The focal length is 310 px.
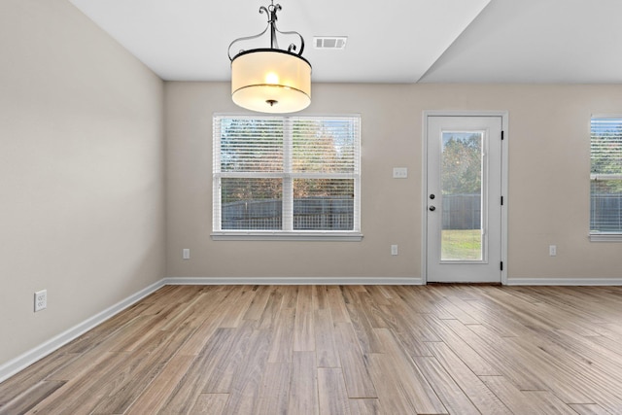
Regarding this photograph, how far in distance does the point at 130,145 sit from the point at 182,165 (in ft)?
2.52

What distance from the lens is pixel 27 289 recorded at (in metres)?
1.94

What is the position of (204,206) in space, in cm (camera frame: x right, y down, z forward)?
(-132, -1, 383)

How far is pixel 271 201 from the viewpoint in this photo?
3.88m

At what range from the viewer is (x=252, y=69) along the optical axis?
1.69 meters

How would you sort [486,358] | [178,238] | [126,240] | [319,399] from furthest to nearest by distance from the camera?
[178,238], [126,240], [486,358], [319,399]

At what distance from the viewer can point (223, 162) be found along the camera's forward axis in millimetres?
3852

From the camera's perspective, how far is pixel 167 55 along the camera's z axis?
311 centimetres

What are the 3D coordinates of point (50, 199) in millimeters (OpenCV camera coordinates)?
(-1776, -53, 2100)

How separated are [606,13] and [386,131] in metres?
2.07

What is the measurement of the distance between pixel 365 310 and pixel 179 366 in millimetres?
1660

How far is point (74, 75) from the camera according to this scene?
2324 millimetres

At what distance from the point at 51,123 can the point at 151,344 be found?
1.68 meters

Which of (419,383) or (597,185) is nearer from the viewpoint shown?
(419,383)

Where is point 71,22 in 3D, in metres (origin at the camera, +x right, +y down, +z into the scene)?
(-1.78, -1.37, 2.29)

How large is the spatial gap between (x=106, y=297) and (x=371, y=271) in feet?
9.18

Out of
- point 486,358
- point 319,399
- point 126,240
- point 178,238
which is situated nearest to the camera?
point 319,399

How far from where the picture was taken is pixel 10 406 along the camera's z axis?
1539 millimetres

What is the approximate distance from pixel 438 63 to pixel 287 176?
6.93 ft

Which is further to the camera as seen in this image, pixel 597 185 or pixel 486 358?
pixel 597 185

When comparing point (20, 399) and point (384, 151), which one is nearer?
point (20, 399)

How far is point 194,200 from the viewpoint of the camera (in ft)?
12.6

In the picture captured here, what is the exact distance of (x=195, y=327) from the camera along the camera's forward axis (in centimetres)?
253
